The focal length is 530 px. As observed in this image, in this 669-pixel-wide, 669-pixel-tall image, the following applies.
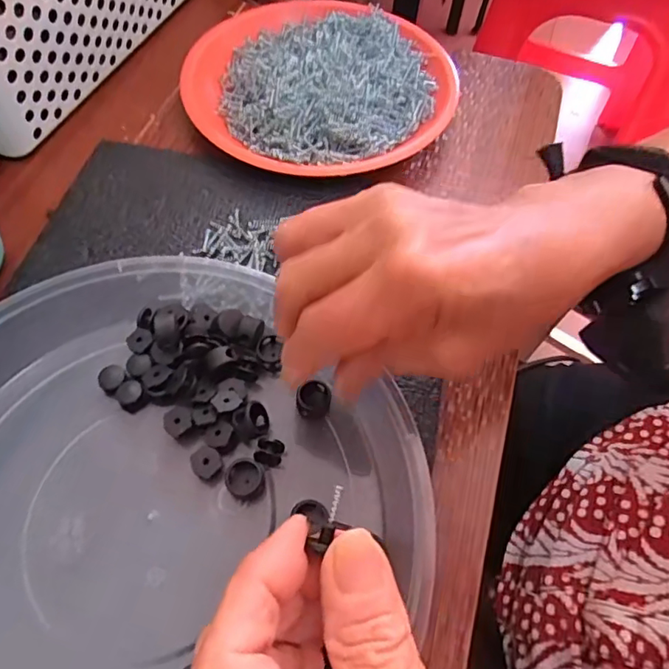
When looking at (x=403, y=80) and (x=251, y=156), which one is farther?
(x=403, y=80)

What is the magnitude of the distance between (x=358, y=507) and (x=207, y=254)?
0.164m

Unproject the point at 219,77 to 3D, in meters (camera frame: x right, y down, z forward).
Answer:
(-0.086, -0.193, 0.383)

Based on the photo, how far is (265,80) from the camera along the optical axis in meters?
0.361

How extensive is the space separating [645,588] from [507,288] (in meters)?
0.177

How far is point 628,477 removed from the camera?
1.013 ft

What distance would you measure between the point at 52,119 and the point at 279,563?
0.345 metres

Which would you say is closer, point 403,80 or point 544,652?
point 544,652

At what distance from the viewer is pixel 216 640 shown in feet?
0.447

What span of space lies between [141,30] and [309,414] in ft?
1.120

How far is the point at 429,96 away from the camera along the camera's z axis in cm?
36.7

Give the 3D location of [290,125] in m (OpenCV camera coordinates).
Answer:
(-0.029, -0.137, 0.335)

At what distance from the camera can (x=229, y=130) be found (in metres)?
0.358

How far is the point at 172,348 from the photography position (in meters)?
0.269

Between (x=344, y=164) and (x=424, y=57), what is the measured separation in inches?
5.14

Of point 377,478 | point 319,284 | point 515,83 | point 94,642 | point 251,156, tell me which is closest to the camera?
point 319,284

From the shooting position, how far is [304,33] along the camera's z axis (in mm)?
398

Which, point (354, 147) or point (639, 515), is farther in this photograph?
point (354, 147)

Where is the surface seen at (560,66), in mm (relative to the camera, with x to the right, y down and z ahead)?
(467, -556, 1072)

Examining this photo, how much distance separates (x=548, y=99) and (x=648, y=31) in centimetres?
46.8

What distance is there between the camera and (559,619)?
0.285 m

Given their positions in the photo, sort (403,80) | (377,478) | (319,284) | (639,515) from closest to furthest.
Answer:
(319,284) < (377,478) < (639,515) < (403,80)

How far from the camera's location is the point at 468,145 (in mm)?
376
